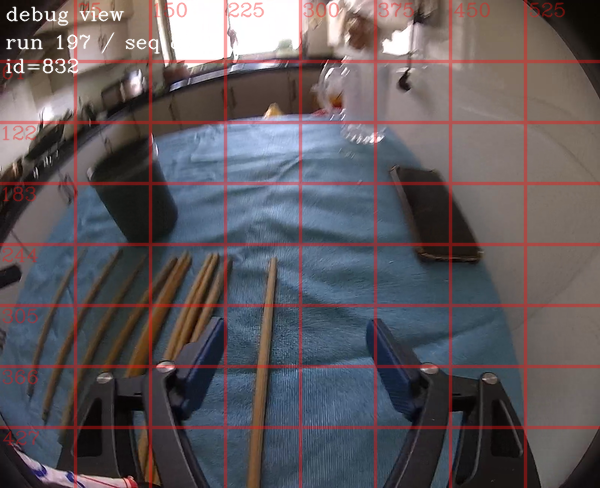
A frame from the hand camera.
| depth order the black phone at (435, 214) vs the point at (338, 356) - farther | The black phone at (435, 214). |
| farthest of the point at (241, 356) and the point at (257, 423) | The point at (241, 356). |
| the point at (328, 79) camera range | 12.3 in. |
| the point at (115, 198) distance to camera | 6.4 in. |
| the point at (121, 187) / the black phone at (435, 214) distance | 12.5 in. |
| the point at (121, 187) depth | 6.2 in. |
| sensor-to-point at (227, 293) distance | 7.1 in. |
